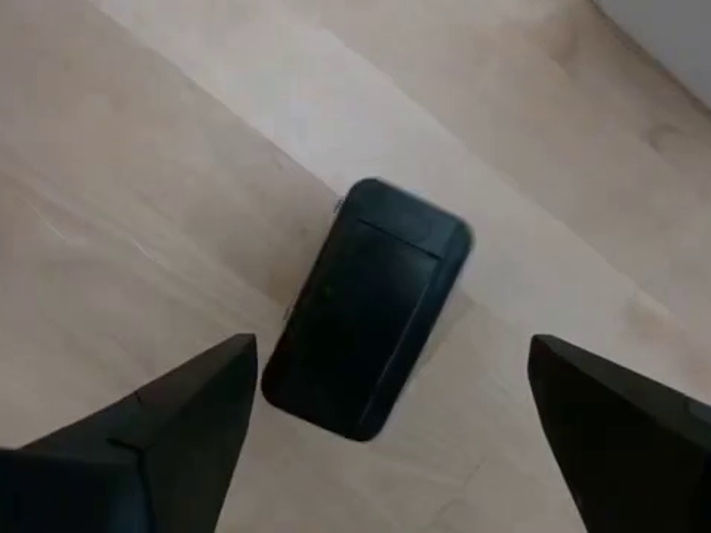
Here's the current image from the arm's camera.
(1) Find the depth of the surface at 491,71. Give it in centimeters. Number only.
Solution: 18.6
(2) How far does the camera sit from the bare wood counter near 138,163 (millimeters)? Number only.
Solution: 180
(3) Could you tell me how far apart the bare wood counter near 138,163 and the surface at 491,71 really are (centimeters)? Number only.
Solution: 14.0
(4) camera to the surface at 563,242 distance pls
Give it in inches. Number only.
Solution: 7.7
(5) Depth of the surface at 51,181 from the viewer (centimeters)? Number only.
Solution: 17.9
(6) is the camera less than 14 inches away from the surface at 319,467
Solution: Yes
